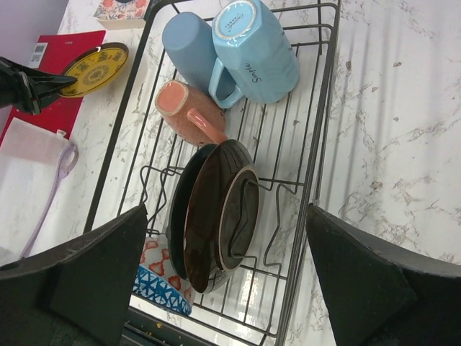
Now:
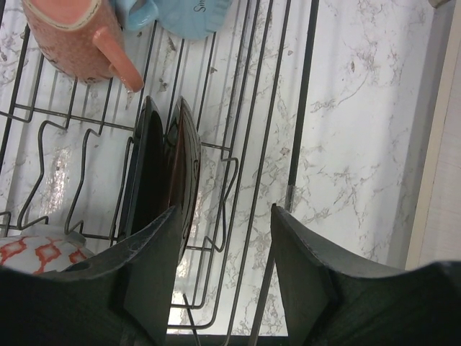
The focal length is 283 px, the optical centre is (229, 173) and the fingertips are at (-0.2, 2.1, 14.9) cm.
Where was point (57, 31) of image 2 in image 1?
[169, 117]
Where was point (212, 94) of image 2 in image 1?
[295, 142]
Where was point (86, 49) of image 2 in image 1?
[188, 124]
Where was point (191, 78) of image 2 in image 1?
[277, 131]
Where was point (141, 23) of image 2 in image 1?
[233, 101]
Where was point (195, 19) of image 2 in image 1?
[260, 88]
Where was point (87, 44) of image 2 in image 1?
[185, 120]
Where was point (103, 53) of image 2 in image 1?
[195, 124]
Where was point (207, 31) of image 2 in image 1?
[278, 94]
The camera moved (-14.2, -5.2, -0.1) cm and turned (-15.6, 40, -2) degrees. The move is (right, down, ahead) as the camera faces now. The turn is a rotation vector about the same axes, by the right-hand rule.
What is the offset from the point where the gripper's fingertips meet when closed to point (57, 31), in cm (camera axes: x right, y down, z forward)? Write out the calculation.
Same point in image 1: (169, 117)
Lens distortion: small
With the camera's turn undone = (169, 117) rotated by (15.6, -40, 2) degrees = (-166, -52)
Parallax in x = -166 - 57 = -223 px
Pixels from centre = -166 - 229 = -395 px
Depth = (focal length * move right - pixels from centre * move ahead) / parallax = (283 * (-14.2) - (-395) * (-0.1)) / (-223) = (-4018.6 - 39.5) / (-223) = -4058.1 / (-223) = 18.2 cm
Right of the camera ≈ -11.2 cm
Down from the camera ≈ -9.3 cm
Offset = (right, down, depth) - fingertips = (-11.2, -9.3, 18.2) - (-0.2, 2.1, 14.9) = (-11.0, -11.4, 3.3) cm
If I closed now, would that point be between the fingertips? no
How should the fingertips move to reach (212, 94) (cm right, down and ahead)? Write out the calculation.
Same point in image 1: (295, 142)
Lens distortion: small
With the camera's turn undone = (295, 142) rotated by (15.6, -40, 2) degrees = (84, 48)
Parallax in x = 84 - 212 = -128 px
Pixels from centre = 84 - 229 = -145 px
Depth = (focal length * move right - pixels from centre * move ahead) / parallax = (283 * (-14.2) - (-145) * (-0.1)) / (-128) = (-4018.6 - 14.5) / (-128) = -4033.1 / (-128) = 31.5 cm
Right of the camera = (x - centre x) * depth / focal length = (212 - 229) * 31.5 / 283 = -1.9 cm
Down from the camera = (y - centre y) * depth / focal length = (94 - 173) * 31.5 / 283 = -8.8 cm
Offset = (right, down, depth) - fingertips = (-1.9, -8.8, 31.5) - (-0.2, 2.1, 14.9) = (-1.7, -10.9, 16.6) cm
If I closed now, would that point be between the fingertips? no
